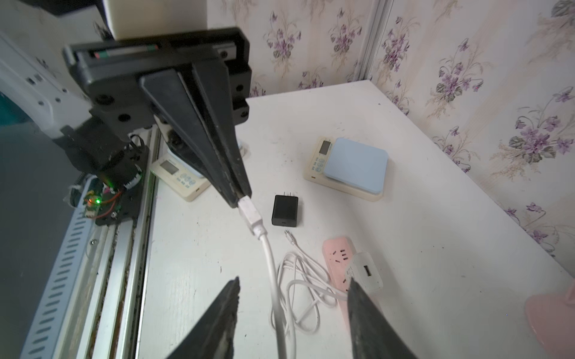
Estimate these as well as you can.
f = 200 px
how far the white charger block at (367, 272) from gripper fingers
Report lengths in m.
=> ~0.207 m.
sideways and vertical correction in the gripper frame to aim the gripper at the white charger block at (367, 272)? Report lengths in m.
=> 0.100 m right, 0.132 m down.
